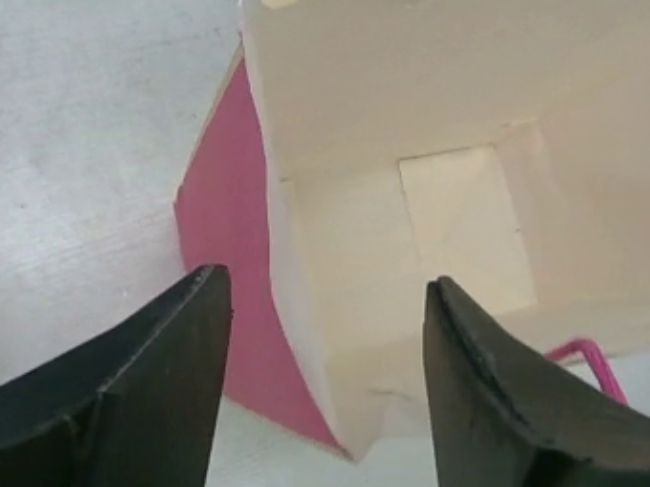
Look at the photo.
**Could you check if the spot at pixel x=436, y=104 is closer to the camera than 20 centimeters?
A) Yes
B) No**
B

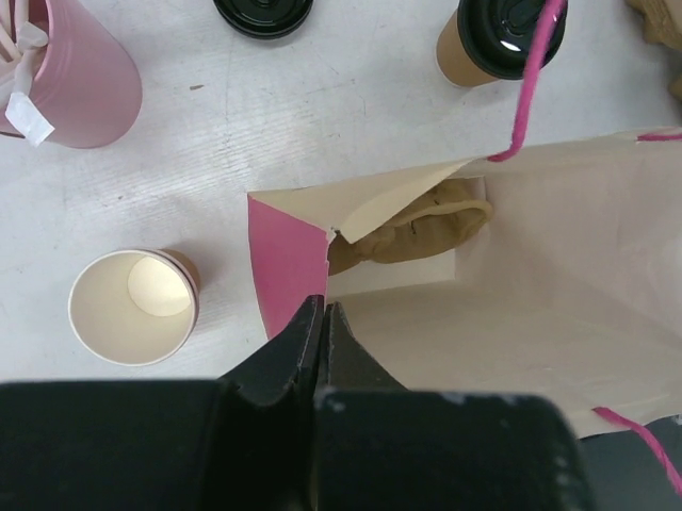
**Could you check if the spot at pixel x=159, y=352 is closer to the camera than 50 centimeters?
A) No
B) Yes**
B

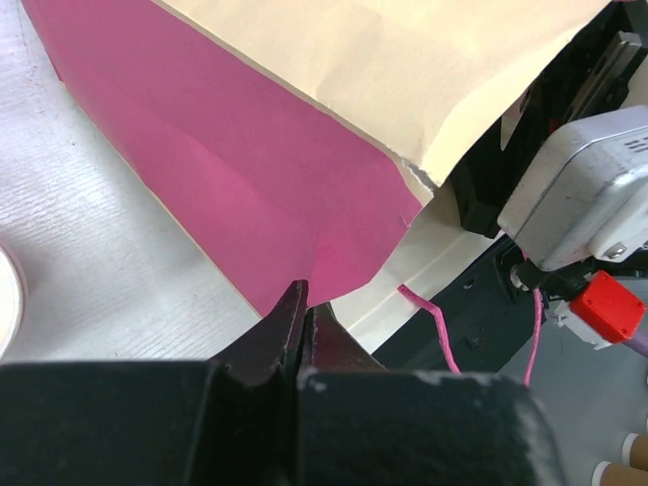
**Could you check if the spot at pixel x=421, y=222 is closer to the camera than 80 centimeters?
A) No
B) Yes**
B

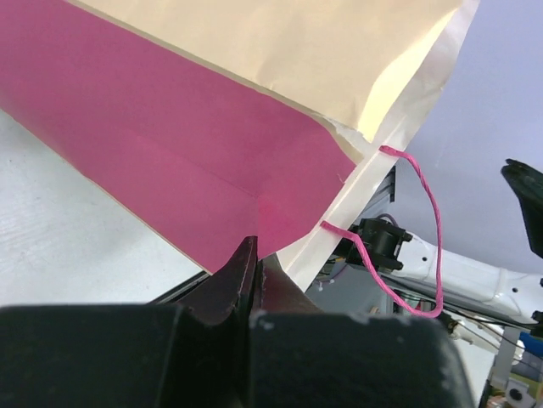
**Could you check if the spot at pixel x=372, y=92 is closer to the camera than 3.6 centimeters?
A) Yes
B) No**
B

